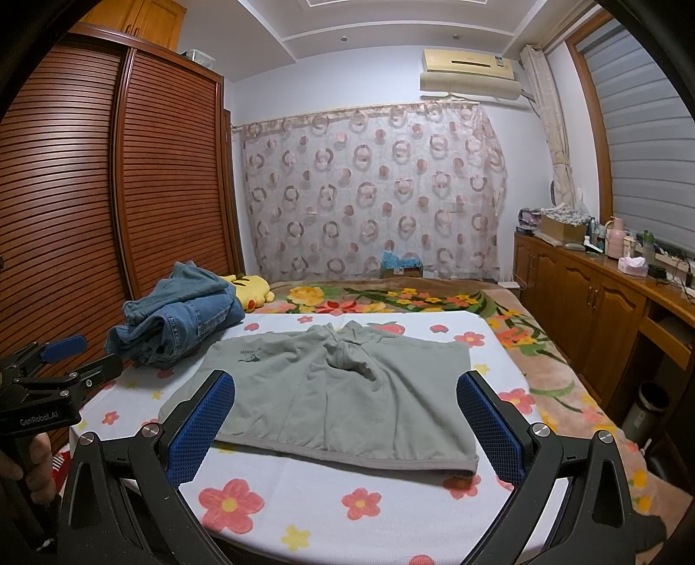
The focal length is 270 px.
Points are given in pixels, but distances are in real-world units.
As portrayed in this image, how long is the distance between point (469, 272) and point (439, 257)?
0.991 feet

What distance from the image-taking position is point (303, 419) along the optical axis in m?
0.30

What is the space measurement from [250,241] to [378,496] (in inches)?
108.38

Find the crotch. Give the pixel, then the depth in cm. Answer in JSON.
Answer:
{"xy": [348, 352], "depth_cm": 39.8}

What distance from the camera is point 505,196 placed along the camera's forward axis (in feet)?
6.44

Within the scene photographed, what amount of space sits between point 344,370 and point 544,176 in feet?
8.60

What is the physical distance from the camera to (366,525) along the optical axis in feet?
0.57

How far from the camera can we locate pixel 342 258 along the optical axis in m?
2.46

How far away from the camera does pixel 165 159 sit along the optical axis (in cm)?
96.6

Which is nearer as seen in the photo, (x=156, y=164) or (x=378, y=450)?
(x=378, y=450)

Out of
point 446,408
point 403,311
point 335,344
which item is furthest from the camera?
point 403,311

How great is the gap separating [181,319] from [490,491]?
1.486ft

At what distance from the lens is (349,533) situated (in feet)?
0.55

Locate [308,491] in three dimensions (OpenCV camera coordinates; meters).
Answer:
(-0.033, 0.176, 0.213)

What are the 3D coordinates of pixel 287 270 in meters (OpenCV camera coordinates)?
(-0.548, -0.325, 2.621)

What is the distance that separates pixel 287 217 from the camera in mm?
2459

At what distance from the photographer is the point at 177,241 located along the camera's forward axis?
1.13m

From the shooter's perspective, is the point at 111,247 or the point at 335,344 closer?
the point at 335,344

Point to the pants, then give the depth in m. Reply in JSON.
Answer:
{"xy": [339, 391], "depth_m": 0.336}
